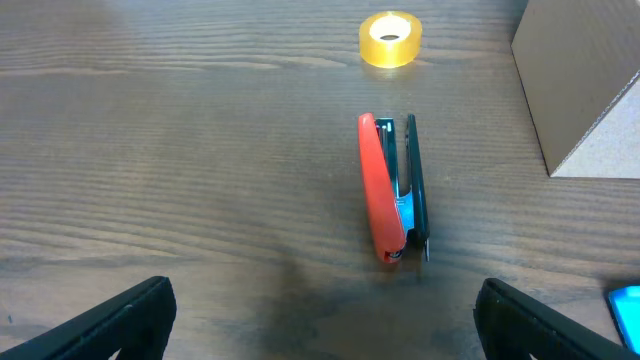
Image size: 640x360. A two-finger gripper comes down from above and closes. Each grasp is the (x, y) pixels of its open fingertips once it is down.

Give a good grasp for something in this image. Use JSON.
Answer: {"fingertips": [[344, 183], [438, 182]]}

